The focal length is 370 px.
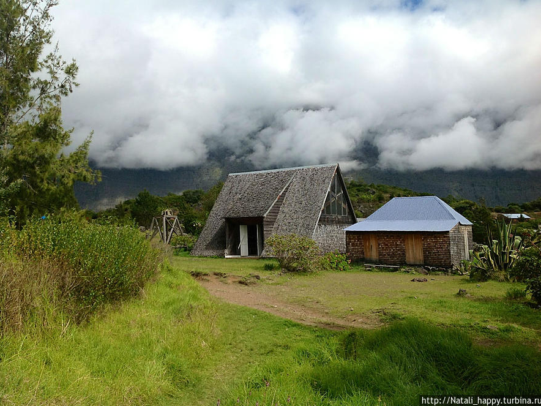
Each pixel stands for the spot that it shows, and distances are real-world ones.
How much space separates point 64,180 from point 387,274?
13454 mm

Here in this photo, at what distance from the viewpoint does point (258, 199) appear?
24050mm

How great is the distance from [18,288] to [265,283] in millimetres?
8561

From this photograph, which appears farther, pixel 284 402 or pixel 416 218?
pixel 416 218

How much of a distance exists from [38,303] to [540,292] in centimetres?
985

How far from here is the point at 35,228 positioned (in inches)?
286

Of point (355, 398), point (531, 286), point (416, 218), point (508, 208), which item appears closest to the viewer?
point (355, 398)

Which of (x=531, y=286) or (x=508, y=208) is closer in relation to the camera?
(x=531, y=286)

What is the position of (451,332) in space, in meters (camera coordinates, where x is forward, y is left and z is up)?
(5.48, -2.68, -1.91)

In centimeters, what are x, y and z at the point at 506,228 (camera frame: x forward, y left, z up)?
(1347, -857, -91)

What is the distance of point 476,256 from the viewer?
47.4 feet

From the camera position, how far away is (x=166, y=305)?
7900mm

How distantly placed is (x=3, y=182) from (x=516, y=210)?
5996 cm

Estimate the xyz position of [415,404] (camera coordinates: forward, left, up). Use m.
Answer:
(3.84, -1.50, -2.08)

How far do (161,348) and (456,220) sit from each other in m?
16.9

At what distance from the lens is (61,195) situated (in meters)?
11.7

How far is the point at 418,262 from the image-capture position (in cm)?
1852

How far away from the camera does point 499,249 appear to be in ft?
44.3

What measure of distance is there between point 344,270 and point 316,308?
9460 millimetres

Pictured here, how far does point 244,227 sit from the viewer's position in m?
24.5

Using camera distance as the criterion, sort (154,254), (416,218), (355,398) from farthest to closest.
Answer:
(416,218) → (154,254) → (355,398)

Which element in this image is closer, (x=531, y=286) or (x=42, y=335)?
(x=42, y=335)

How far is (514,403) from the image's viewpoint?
12.5ft
